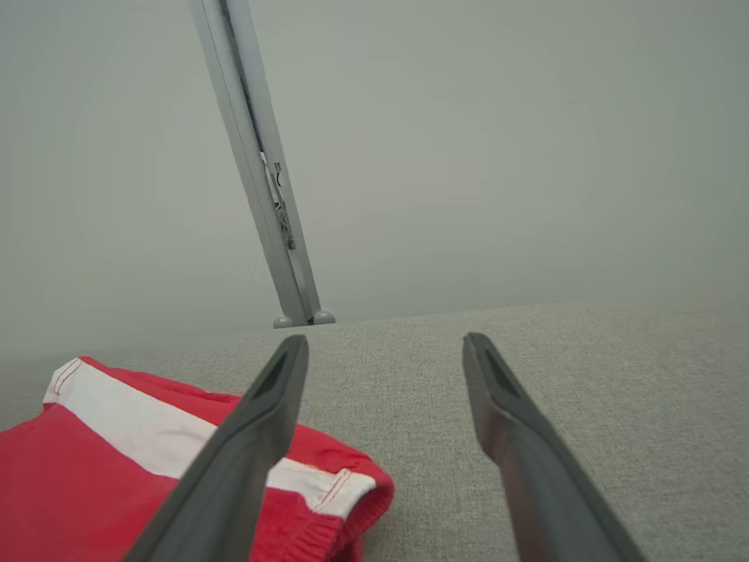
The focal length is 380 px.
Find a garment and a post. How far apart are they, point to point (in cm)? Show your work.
Garment: at (36, 484), depth ≈ 22.6 cm
Post: at (263, 172), depth ≈ 61.7 cm
Gap in the image plane ≈ 33.0 cm
Depth gap = 61.7 - 22.6 = 39.1 cm
Total distance = √(gap in the image plane² + depth gap²) = √(33.0² + 39.1²) = 51.2 cm
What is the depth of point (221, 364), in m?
0.35
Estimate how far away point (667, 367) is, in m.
0.27
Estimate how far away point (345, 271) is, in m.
0.69
